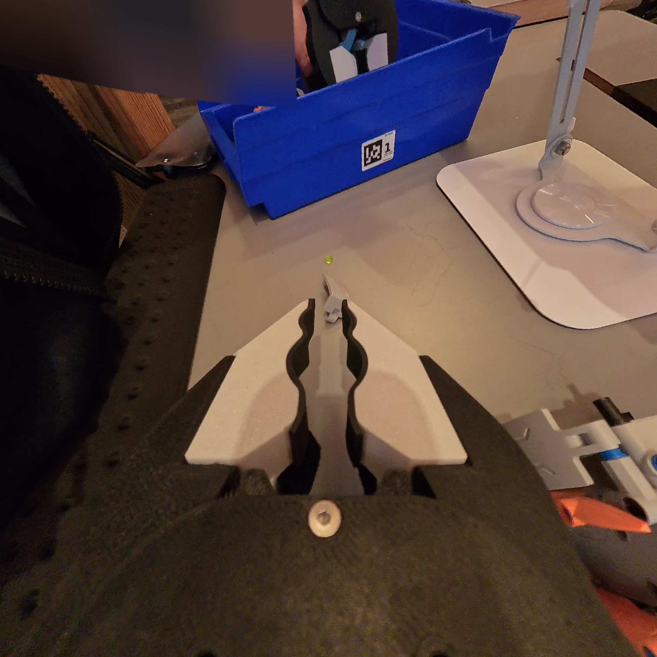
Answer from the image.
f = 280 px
Input: Measure how far the grey table seen at (x=409, y=284) and the point at (x=174, y=142) are from each other. Roughly is fine.
Output: About 40 cm.
Input: Work out how far the point at (x=614, y=89) is from the green stud seen at (x=329, y=260). Roughly is fine.
Output: About 46 cm.
Input: What is the distance between the camera and the green stud seen at (x=329, y=260)? Roughly is fine.
Output: About 27 cm.
Input: Of the two, the point at (x=113, y=430) and the grey table seen at (x=409, y=284), which is closest to the camera?
Output: The point at (x=113, y=430).
Input: What depth would a depth sensor at the camera report for the point at (x=364, y=262)? Roughly is fine.
Output: About 26 cm.
Input: is the point at (x=174, y=142) closer than 90 cm to the camera
Answer yes or no.
Output: Yes.
